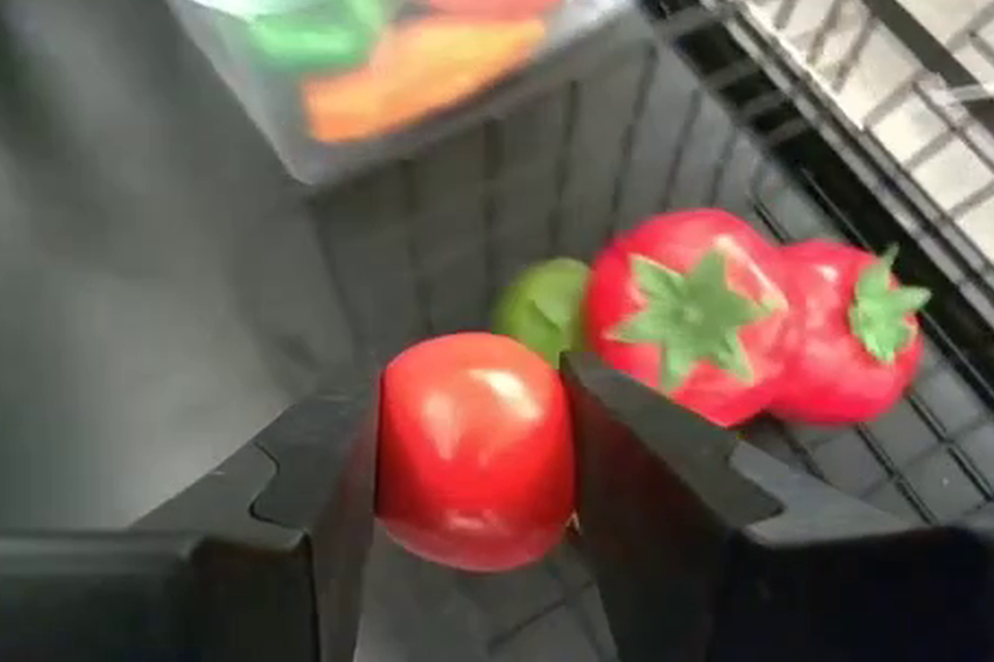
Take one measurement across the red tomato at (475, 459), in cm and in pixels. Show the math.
True size ≈ 3.2 cm
Opposite edges: (475, 335), (475, 569)
Size in pixels = 569 − 335 = 234 px
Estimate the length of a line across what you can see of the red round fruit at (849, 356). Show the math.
True size ≈ 6.1 cm
Opposite edges: (845, 422), (857, 250)
Size in pixels = √((857 − 845)² + (422 − 250)²) = 172 px
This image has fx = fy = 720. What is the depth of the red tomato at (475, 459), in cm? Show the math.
Distance from the camera = focal length × true size ÷ size in pixels = 720 × 3.2 ÷ 234 = 9.8 cm
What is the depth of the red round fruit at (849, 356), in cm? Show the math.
Distance from the camera = focal length × true size ÷ size in pixels = 720 × 6.1 ÷ 172 = 25.5 cm
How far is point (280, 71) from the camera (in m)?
0.28
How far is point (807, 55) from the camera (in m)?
0.36
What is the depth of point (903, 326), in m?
0.24
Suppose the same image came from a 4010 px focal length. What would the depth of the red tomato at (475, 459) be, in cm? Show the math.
Distance from the camera = focal length × true size ÷ size in pixels = 4010 × 3.2 ÷ 234 = 54.8 cm
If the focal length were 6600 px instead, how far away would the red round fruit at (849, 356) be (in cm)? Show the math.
Distance from the camera = focal length × true size ÷ size in pixels = 6600 × 6.1 ÷ 172 = 234.1 cm
